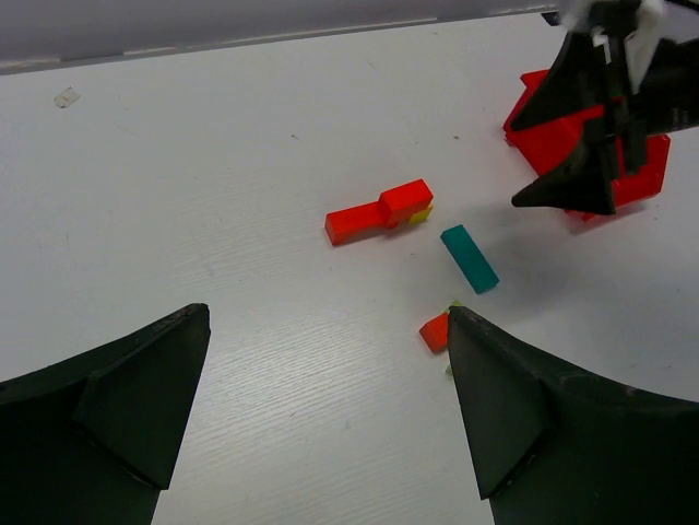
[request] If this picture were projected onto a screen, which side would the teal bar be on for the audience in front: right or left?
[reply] Right
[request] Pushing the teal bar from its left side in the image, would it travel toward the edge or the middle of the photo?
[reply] The edge
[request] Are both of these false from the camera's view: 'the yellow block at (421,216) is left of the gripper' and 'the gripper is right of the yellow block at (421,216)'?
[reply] Yes
